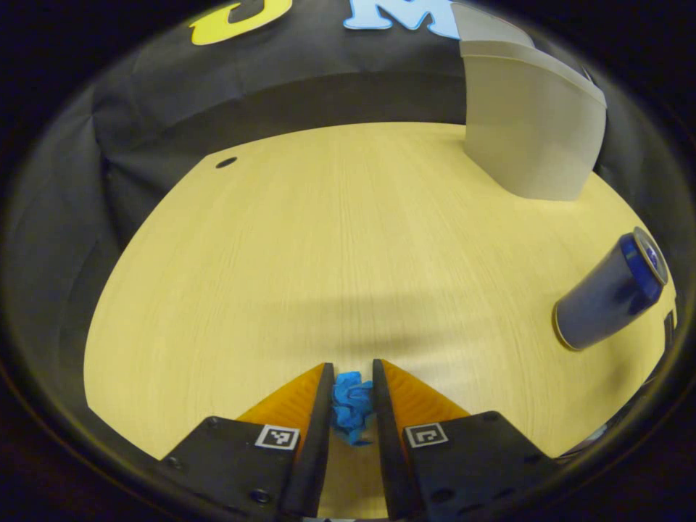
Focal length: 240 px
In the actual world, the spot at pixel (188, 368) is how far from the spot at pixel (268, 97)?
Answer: 57 centimetres.
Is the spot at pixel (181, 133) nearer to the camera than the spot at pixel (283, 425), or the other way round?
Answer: The spot at pixel (283, 425).
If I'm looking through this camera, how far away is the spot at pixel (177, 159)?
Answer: 47 centimetres.
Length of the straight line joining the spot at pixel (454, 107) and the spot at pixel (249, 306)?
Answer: 61 centimetres.
